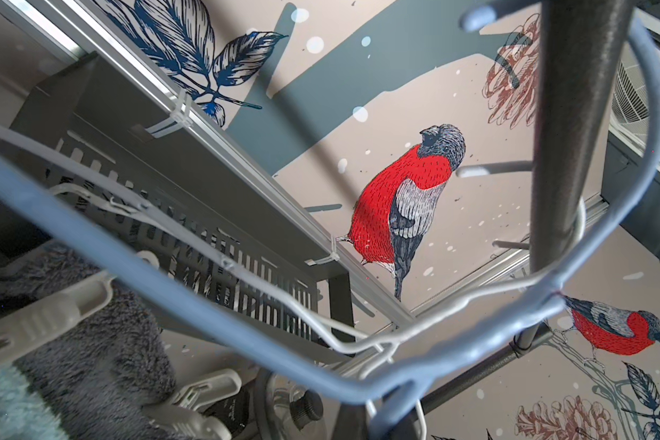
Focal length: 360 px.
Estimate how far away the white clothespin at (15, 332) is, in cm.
12.0
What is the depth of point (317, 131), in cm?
43.0
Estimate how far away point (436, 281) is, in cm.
83.1
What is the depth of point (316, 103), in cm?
40.5
